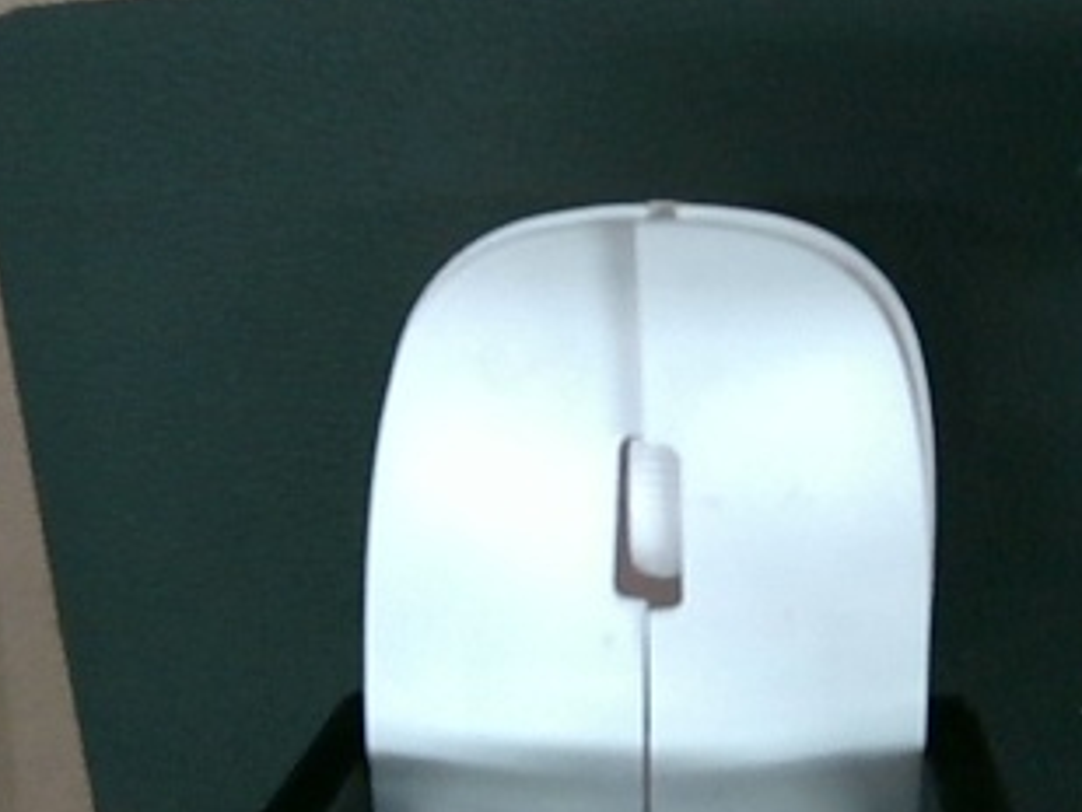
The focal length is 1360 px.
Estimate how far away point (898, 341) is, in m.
0.14
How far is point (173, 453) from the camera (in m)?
0.18
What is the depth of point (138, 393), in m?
0.18
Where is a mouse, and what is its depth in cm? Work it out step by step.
Location: (646, 554)
Edge pixels: (365, 661), (926, 661)
Size in pixels = 926 - 365 = 561 px
Actual size ≈ 5.9 cm
Depth = focal length · actual size / size in pixels = 1360 · 5.9 / 561 = 14.3 cm
